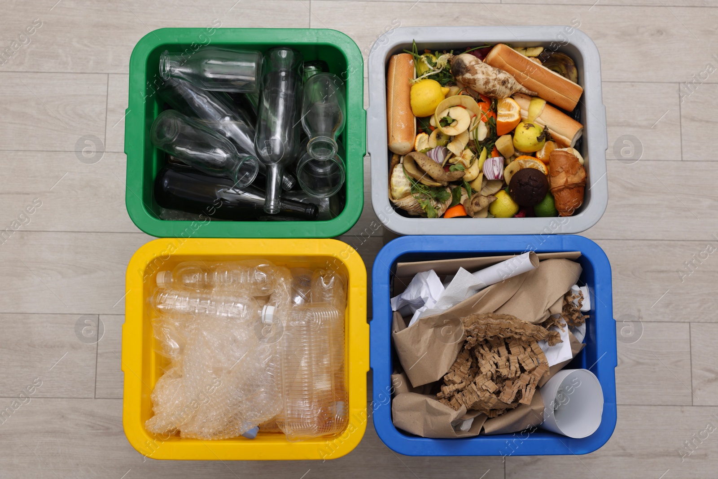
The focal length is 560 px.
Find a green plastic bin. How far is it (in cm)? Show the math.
Pixel: (155, 159)
Edge pixels: (125, 146), (362, 109)
Size in the image = √((362 - 125)² + (146 - 109)²) = 240 px
Actual size ≈ 40.3 cm
Distance from the camera = focal length × actual size / size in the image = 560 × 40.3 / 240 = 94.0 cm
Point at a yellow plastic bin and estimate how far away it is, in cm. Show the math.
Pixel: (154, 362)
Edge pixels: (122, 358), (368, 330)
Size in the image = √((368 - 122)² + (358 - 330)²) = 248 px
Actual size ≈ 39.7 cm
Distance from the camera = focal length × actual size / size in the image = 560 × 39.7 / 248 = 89.6 cm
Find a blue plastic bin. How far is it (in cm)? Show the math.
Pixel: (585, 360)
Edge pixels: (372, 338), (615, 349)
Size in the image = √((615 - 372)² + (349 - 338)²) = 243 px
Actual size ≈ 39.8 cm
Distance from the camera = focal length × actual size / size in the image = 560 × 39.8 / 243 = 91.7 cm
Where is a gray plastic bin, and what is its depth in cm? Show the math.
Pixel: (464, 41)
Edge pixels: (367, 116), (606, 136)
Size in the image = √((606 - 367)² + (136 - 116)²) = 240 px
Actual size ≈ 40.8 cm
Distance from the camera = focal length × actual size / size in the image = 560 × 40.8 / 240 = 95.2 cm
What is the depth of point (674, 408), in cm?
124.5
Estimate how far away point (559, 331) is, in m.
0.924
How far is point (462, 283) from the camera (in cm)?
91.0
